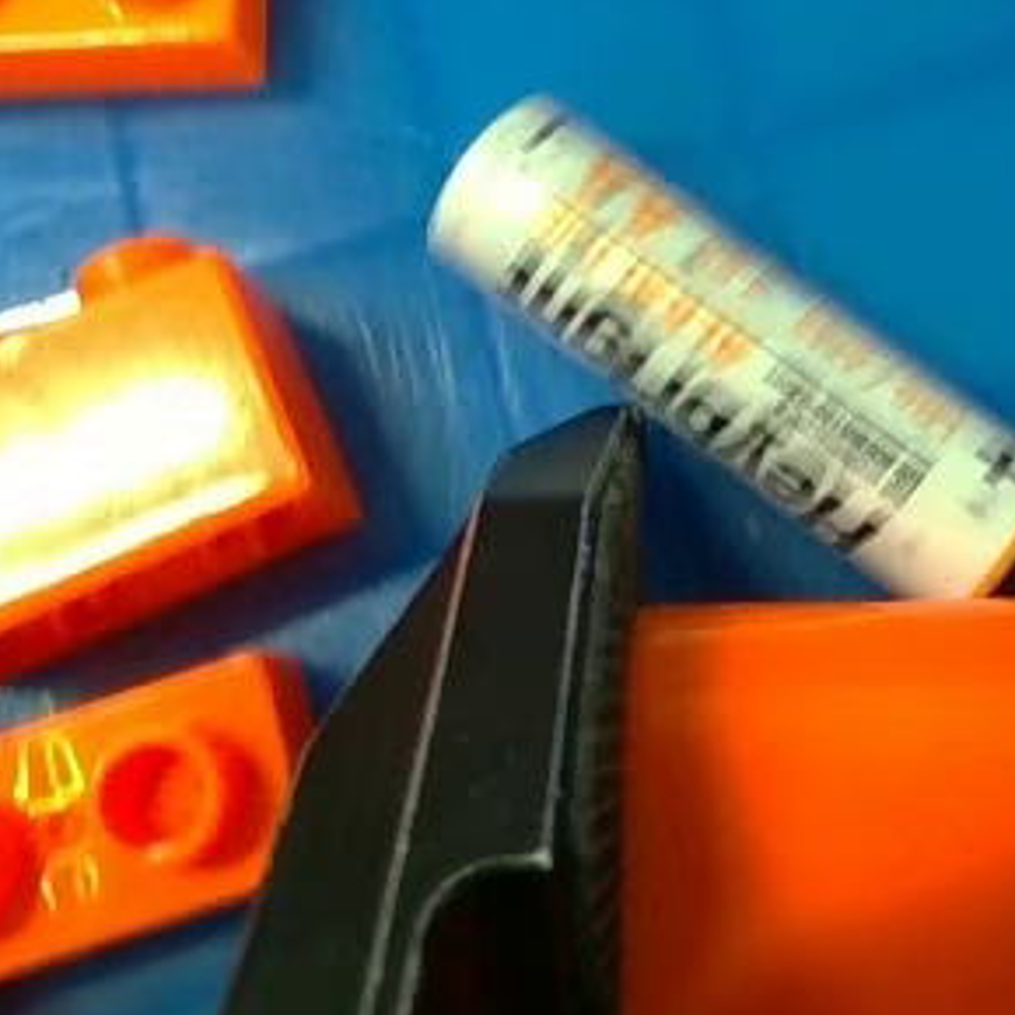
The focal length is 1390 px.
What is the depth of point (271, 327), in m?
0.10
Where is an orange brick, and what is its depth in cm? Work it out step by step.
Position in the image: (54, 481)
Opposite edges: (8, 336), (131, 619)
Size in pixels = sqrt((131 - 8)^2 + (619 - 336)^2) = 309 px
Physical size: about 2.1 cm
Distance from the camera = focal length * physical size / size in pixels = 1390 * 2.1 / 309 = 9.4 cm
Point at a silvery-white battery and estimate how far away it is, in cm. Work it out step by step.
Position in the image: (551, 218)
Opposite edges: (683, 437), (795, 280)
Size in pixels = sqrt((795 - 683)^2 + (437 - 280)^2) = 193 px
Physical size: about 1.4 cm
Distance from the camera = focal length * physical size / size in pixels = 1390 * 1.4 / 193 = 10.1 cm
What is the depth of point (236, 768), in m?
0.09
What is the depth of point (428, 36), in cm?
11.1
